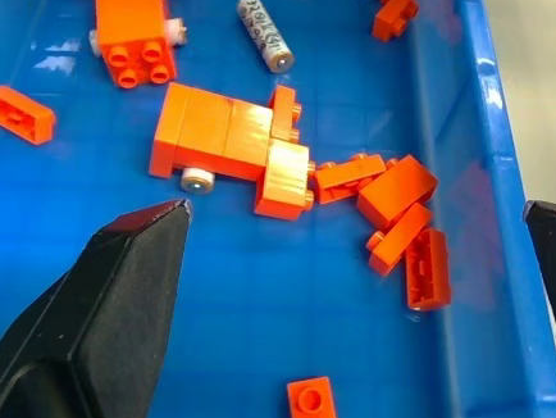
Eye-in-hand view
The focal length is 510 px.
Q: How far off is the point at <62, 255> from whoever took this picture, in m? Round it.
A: 0.21 meters.
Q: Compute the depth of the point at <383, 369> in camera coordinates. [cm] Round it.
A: 19 centimeters.
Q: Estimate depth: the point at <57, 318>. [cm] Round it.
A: 7 centimeters.
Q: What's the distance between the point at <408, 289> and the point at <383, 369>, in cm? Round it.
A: 3 centimeters.
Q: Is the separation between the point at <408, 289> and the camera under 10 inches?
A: Yep.
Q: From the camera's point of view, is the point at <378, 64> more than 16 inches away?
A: Nope.
